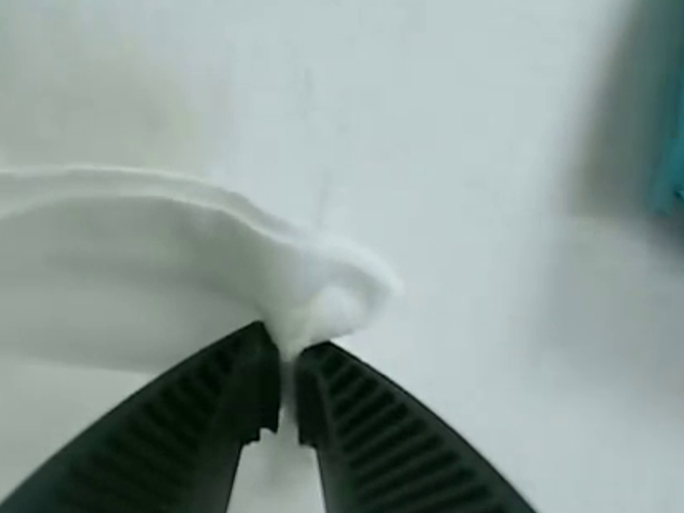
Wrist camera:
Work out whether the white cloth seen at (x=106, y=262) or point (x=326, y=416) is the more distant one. As for the white cloth seen at (x=106, y=262) and point (x=326, y=416), the farther away is the white cloth seen at (x=106, y=262).
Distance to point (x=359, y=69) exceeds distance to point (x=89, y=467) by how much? How much farther point (x=359, y=69) is than point (x=89, y=467) from the camera: 9.6 centimeters.
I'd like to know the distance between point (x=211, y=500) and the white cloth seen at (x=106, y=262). The distance of point (x=211, y=500) from the white cloth seen at (x=106, y=262) is about 7.2 centimeters.
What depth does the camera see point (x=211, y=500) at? Relative to the camera, point (x=211, y=500) sits at a depth of 10.3 centimeters.
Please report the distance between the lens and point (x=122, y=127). The distance between the lens and point (x=122, y=127) is 18.2 centimeters.
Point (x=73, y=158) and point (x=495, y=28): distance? As the crow flies, point (x=73, y=158) to point (x=495, y=28) is 11.4 centimeters.
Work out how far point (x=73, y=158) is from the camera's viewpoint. The distance between the lens and point (x=73, y=158) is 18.0 centimeters.
